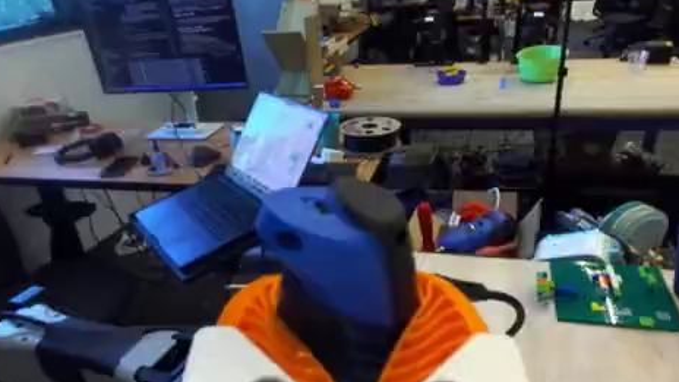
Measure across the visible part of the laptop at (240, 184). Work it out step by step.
Physical span ~ 41.8 cm
Endpoints: (164, 258), (317, 111)
Apparent span = sqrt((317 - 164)**2 + (258 - 111)**2) = 212 px
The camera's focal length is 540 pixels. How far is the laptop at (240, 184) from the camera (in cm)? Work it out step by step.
Distance from the camera = focal length * physical span / apparent span = 540 * 41.8 / 212 = 106.5 cm
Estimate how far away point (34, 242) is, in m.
2.38
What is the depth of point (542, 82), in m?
2.19
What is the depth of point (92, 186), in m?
1.70
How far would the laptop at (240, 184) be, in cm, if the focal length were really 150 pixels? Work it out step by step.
Distance from the camera = focal length * physical span / apparent span = 150 * 41.8 / 212 = 29.6 cm
